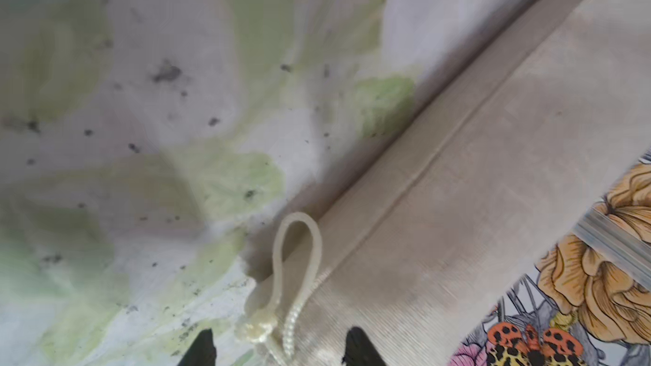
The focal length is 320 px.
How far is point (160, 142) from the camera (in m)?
0.07
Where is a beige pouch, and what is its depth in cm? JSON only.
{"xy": [520, 145], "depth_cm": 12.5}
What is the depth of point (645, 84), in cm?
12.5
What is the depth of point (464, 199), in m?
0.12
